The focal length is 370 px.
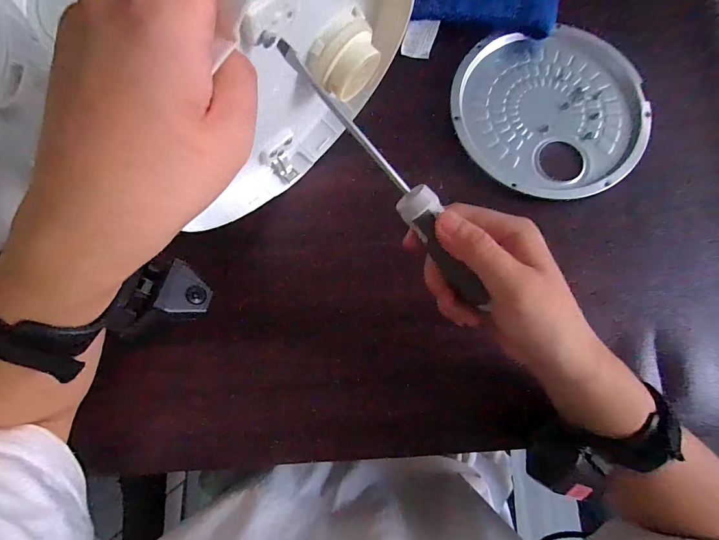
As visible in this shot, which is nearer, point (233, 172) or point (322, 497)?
point (233, 172)

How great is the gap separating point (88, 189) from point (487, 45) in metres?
0.377

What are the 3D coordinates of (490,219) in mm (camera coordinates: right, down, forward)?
(77, -30, 215)

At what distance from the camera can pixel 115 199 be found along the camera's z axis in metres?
0.129

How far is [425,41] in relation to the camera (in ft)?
1.205

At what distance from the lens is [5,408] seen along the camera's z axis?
0.767ft

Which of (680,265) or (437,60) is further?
(437,60)

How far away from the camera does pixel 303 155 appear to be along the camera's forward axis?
1.122 ft

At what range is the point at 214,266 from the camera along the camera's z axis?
1.136 feet

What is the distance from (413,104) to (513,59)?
109 mm

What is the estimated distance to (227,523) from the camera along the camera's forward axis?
0.275 meters

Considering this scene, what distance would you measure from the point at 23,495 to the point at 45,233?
0.611ft

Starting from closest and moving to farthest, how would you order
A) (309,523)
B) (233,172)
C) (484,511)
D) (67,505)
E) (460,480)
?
(233,172) → (67,505) → (309,523) → (484,511) → (460,480)

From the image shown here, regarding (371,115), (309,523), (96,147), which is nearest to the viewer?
(96,147)

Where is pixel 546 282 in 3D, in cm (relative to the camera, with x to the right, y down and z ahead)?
(9.8, 0.7, 19.3)

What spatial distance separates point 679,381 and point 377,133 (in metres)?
0.386

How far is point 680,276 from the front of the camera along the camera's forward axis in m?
0.327

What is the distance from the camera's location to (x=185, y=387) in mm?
331

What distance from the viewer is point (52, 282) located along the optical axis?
0.144m

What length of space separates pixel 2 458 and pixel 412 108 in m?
0.453

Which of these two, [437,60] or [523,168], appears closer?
[523,168]

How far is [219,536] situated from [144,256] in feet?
0.744

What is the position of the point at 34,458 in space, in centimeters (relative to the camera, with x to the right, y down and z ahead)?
(-20.6, 11.9, 23.2)
